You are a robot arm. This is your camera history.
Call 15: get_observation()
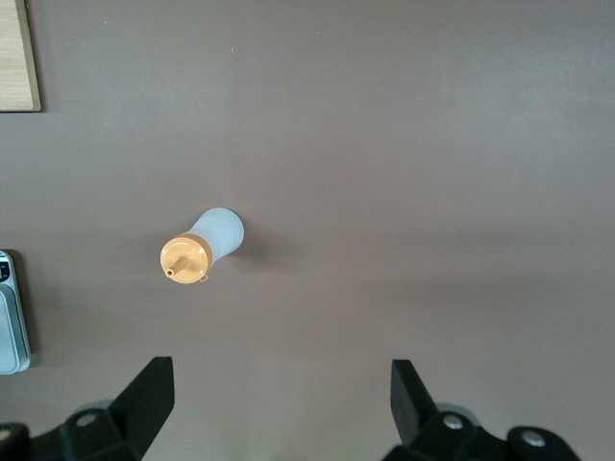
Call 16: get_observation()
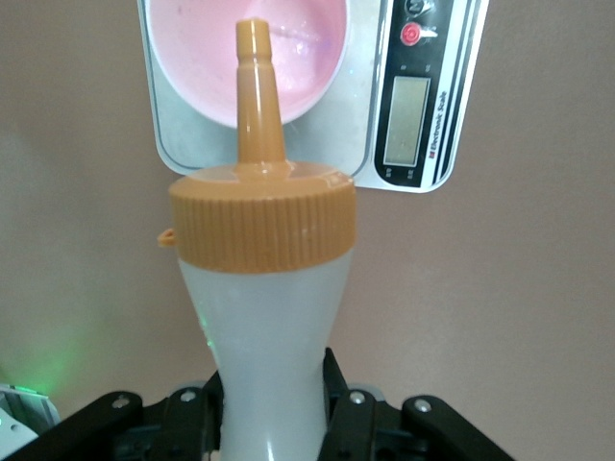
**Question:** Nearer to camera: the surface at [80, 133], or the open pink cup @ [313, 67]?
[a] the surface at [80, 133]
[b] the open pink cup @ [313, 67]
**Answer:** b

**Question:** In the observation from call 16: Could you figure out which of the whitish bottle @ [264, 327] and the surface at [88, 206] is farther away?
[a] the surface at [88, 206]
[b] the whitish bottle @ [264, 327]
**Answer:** a

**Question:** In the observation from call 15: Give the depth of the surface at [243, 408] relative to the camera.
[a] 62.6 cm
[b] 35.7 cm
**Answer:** a

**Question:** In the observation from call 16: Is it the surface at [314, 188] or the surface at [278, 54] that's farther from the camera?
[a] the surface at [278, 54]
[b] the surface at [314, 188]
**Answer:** a

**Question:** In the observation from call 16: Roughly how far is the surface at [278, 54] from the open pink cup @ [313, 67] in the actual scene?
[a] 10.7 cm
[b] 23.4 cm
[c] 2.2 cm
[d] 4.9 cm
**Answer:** c

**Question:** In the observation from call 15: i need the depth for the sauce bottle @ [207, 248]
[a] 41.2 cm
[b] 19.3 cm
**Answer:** a

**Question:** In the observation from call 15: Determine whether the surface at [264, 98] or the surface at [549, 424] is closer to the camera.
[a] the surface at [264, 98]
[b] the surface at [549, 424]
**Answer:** a

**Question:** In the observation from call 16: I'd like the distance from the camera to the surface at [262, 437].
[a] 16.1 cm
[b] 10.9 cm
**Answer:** b

